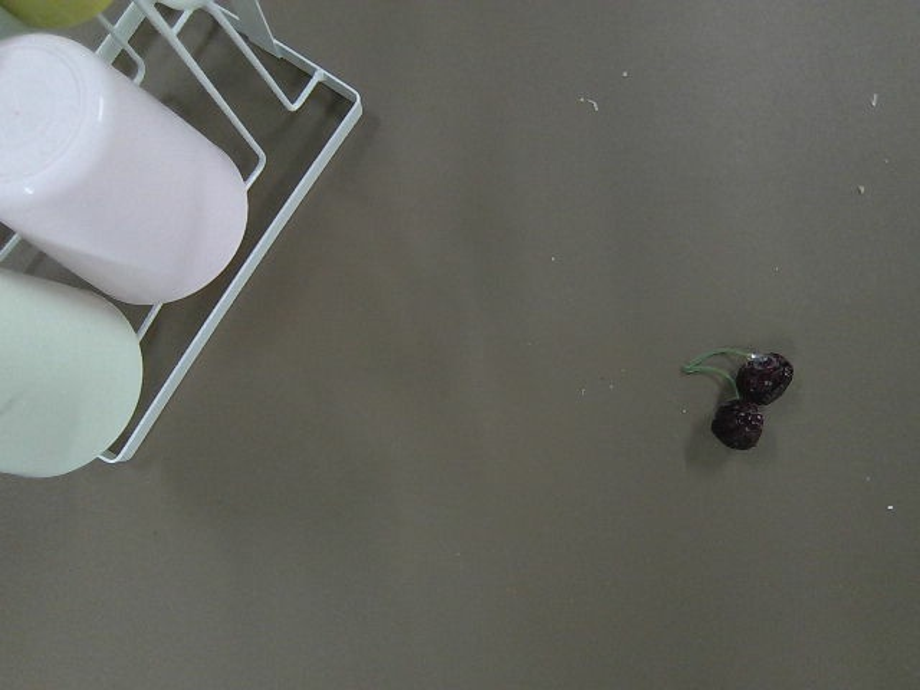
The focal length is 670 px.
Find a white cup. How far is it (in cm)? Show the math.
Location: (112, 186)
Edge pixels: (43, 250), (154, 98)
Size in pixels = sqrt((154 - 43)^2 + (250 - 98)^2) = 188 px
Physical size ≈ 6.2 cm
Distance = focal length * physical size / size in pixels = 670 * 6.2 / 188 = 22.1 cm
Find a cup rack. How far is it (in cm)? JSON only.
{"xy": [247, 22], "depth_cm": 34.2}
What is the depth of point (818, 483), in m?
0.36
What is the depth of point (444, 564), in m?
0.35
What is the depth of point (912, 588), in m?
0.36
